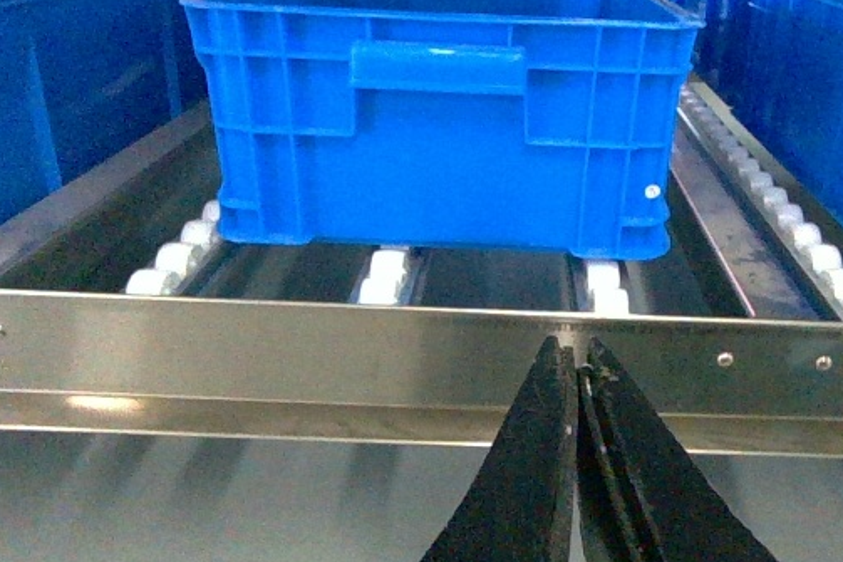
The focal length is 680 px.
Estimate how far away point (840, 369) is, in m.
0.38
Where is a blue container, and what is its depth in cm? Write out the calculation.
Location: (403, 101)
Edges: (209, 93), (675, 113)
Span in the image = sqrt((675 - 209)**2 + (113 - 93)**2) = 466 px
Physical span ~ 29.2 cm
Distance from the camera = focal length * physical span / span in the image = 680 * 29.2 / 466 = 42.6 cm
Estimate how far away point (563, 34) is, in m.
0.40
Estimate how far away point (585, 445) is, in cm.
8.5
